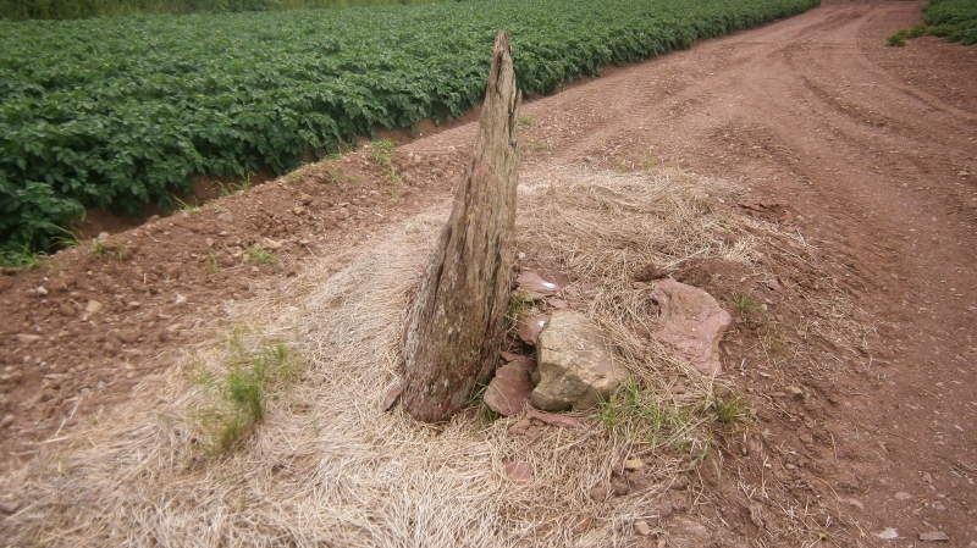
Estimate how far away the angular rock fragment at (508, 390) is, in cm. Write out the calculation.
Endpoints: (517, 356), (517, 413)
Actual size ≈ 27.3 cm
Apparent size = 413 − 356 = 57 px
Focal length ≈ 560 px
Depth = focal length × actual size ÷ apparent size = 560 × 27.3 ÷ 57 = 268.2 cm
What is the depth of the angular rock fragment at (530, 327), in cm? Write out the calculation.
Endpoints: (541, 313), (525, 344)
Actual size ≈ 17.8 cm
Apparent size = √((541 − 525)² + (344 − 313)²) = 35 px
Depth = focal length × actual size ÷ apparent size = 560 × 17.8 ÷ 35 = 284.8 cm
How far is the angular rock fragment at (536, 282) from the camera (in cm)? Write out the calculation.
Endpoints: (516, 277), (555, 292)
Actual size ≈ 24.1 cm
Apparent size = √((555 − 516)² + (292 − 277)²) = 42 px
Depth = focal length × actual size ÷ apparent size = 560 × 24.1 ÷ 42 = 321.3 cm
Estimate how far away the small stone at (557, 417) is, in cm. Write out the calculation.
Endpoints: (527, 415), (581, 424)
Actual size ≈ 24.5 cm
Apparent size = √((581 − 527)² + (424 − 415)²) = 55 px
Depth = focal length × actual size ÷ apparent size = 560 × 24.5 ÷ 55 = 249.5 cm
